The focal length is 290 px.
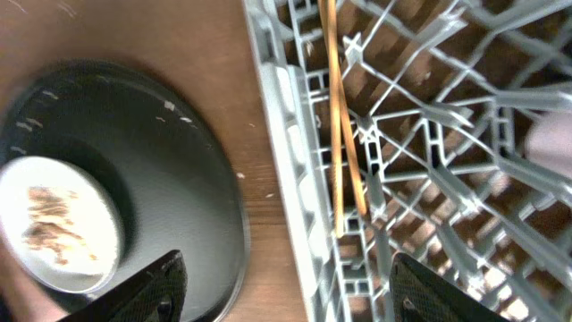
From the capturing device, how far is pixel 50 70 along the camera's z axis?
0.32m

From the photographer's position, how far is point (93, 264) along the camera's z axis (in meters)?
0.38

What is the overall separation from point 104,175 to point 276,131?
27.6cm

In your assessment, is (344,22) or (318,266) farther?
(344,22)

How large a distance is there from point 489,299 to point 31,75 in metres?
0.55

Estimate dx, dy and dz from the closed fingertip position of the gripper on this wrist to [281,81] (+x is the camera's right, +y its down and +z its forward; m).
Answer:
(-0.001, -0.085, 0.093)

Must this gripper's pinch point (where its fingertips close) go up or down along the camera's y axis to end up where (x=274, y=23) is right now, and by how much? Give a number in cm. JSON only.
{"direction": "up", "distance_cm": 12.7}

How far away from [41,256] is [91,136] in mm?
197

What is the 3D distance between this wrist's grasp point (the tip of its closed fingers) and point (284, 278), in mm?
249

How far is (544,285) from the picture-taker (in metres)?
0.24

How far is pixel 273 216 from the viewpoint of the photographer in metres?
0.31

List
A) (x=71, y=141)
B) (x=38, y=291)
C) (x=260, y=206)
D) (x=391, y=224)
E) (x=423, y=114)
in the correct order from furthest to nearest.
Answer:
(x=38, y=291), (x=71, y=141), (x=260, y=206), (x=391, y=224), (x=423, y=114)

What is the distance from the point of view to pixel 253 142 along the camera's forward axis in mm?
297

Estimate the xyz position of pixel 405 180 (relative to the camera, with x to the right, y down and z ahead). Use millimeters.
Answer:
(106, 18, 253)

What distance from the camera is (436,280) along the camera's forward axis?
0.07 m

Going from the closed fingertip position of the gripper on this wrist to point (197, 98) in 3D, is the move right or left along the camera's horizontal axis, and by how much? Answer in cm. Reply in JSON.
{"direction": "left", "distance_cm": 8.9}

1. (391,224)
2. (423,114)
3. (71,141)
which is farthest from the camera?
(71,141)

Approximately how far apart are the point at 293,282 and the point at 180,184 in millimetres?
167

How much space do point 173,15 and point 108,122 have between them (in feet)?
0.47

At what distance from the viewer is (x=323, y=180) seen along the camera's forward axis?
0.862 ft

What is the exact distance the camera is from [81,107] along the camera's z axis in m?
0.34

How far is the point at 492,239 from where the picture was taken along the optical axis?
0.25 metres

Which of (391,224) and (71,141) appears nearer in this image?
(391,224)

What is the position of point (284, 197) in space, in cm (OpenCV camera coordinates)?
(0.1, 2.4, 18.5)

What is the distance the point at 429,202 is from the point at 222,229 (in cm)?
21.2

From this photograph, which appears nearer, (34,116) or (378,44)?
(378,44)

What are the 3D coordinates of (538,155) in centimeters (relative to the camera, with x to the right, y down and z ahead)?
(18.4, -0.3, 20.7)
